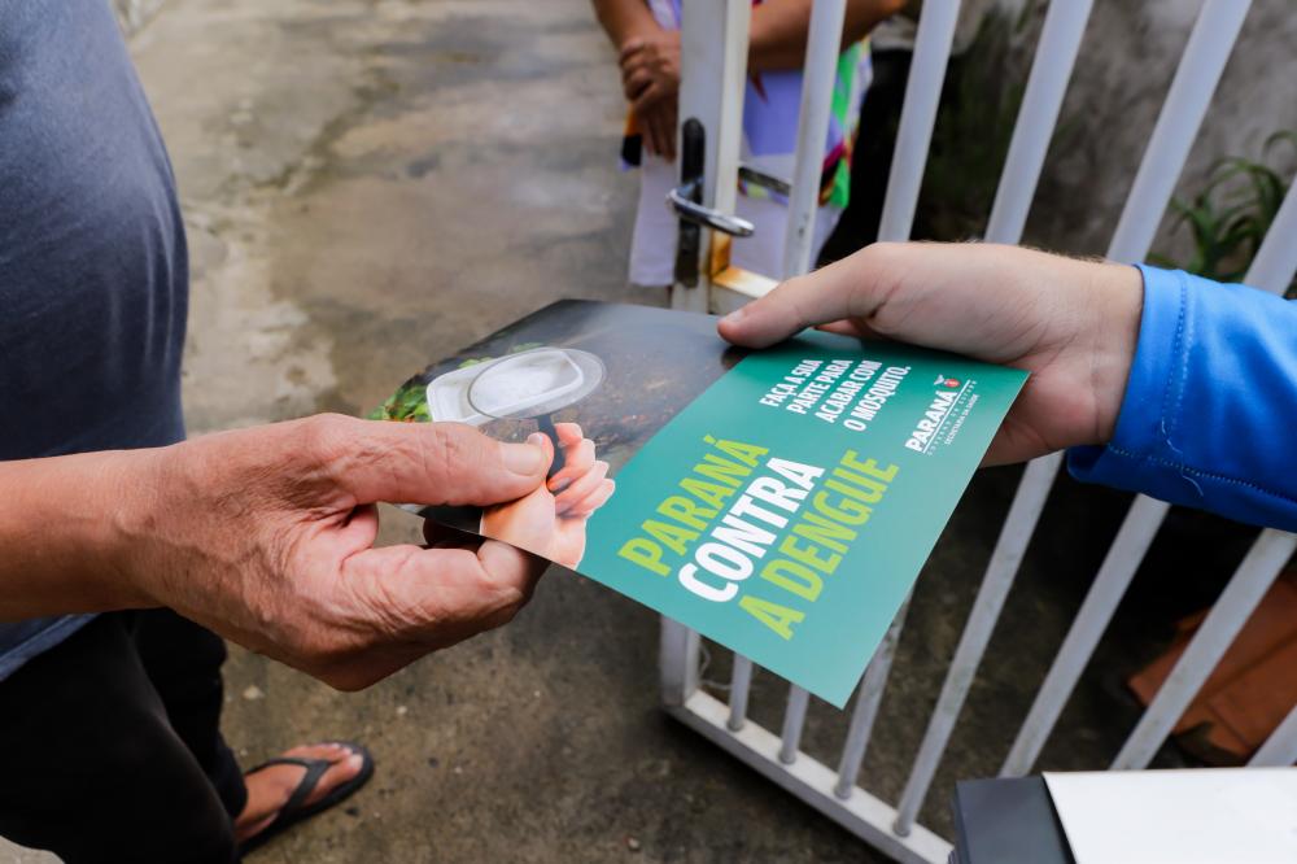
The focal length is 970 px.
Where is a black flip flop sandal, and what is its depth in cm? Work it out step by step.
Pixel: (305, 792)
Edges: (239, 845), (367, 750)
Span in pixels = sqrt((367 - 239)**2 + (845 - 750)**2) = 159 px
Real span ~ 16.0 cm
Distance = focal length * real span / span in pixels = 970 * 16.0 / 159 = 97.6 cm
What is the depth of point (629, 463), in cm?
45.8
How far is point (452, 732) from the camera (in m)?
1.068
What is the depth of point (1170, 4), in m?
1.091
